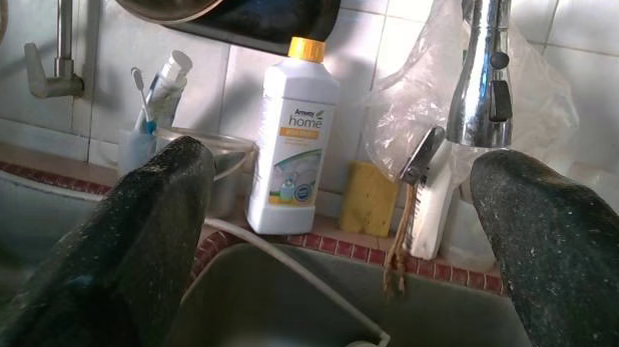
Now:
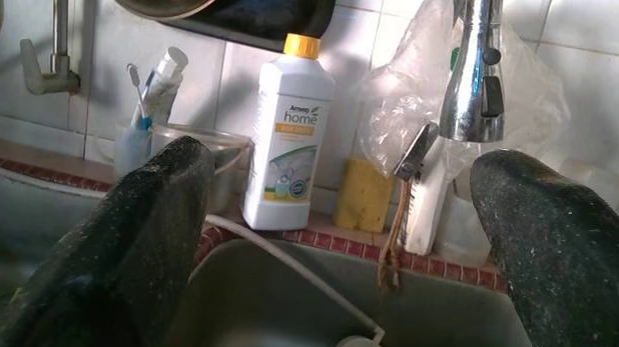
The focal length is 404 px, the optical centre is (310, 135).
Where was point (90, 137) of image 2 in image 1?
[94, 141]
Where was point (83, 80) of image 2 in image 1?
[87, 84]
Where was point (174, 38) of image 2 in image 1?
[178, 42]
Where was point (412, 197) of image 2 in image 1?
[417, 201]
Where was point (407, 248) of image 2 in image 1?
[412, 252]
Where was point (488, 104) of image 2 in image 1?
[496, 108]
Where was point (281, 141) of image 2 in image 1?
[286, 145]
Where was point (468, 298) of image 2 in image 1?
[474, 303]
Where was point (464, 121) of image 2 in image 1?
[472, 126]
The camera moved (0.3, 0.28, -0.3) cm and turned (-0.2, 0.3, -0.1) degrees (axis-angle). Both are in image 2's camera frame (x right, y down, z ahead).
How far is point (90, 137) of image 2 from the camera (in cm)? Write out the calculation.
In image 1: (94, 141)
Lens distortion: small
Corrected for the turn = (94, 141) rotated by (0.2, -0.3, 0.1) degrees = (91, 139)
Parallax in y = 139 - 137 = 2 px, too small to triangulate
Estimated depth: about 58.3 cm
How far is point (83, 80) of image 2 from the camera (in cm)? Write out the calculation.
In image 1: (87, 84)
Lens distortion: small
Corrected for the turn = (87, 84) rotated by (0.2, -0.3, 0.1) degrees = (84, 82)
Parallax in y = 82 - 80 = 2 px, too small to triangulate
Estimated depth: about 56.8 cm
